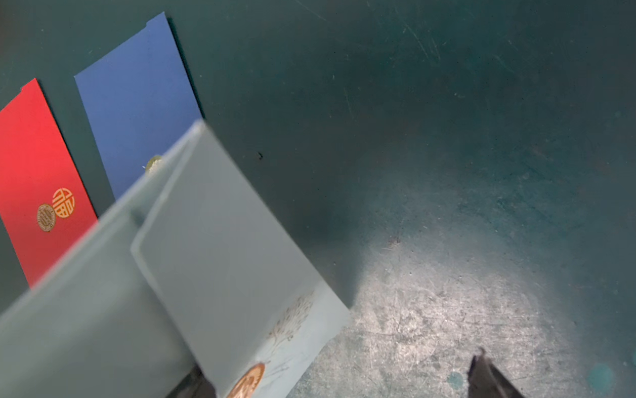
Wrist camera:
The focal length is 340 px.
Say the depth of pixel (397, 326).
240 mm
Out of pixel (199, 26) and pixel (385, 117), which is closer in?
Pixel (385, 117)
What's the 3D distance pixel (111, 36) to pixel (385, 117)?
250 mm
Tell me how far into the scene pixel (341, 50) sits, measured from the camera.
238 mm
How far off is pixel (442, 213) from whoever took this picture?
224 mm
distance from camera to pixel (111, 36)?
302 mm
